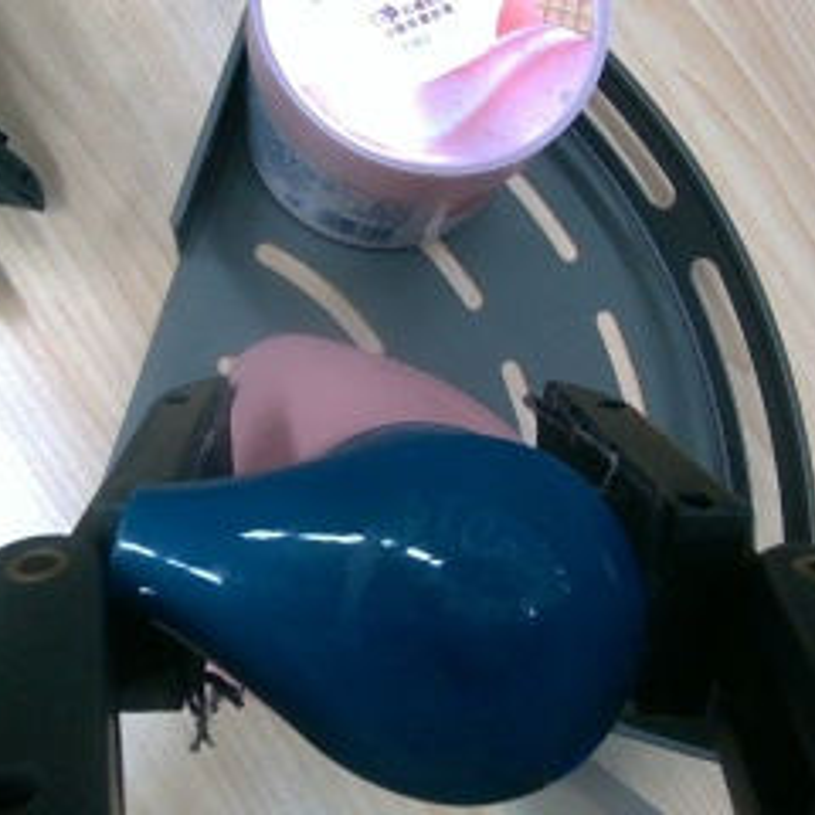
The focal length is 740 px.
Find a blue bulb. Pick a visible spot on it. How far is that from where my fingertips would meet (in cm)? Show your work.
Where the fingertips would meet: pixel (369, 449), depth ≈ 11.2 cm
Blue bulb: pixel (399, 578), depth ≈ 6.9 cm
Ahead = object depth − fingertip depth = 6.9 − 11.2 = -4.3 cm
Right of the fingertips ≈ -0.1 cm
Down from the fingertips ≈ 1.0 cm
Total distance = √(ahead² + right² + down²) = √((-4.3)² + (-0.1)² + 1.0²) = 4.4 cm
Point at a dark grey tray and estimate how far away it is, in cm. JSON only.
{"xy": [236, 303], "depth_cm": 24.8}
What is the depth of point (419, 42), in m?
0.188
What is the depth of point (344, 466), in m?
0.078
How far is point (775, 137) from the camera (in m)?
0.280
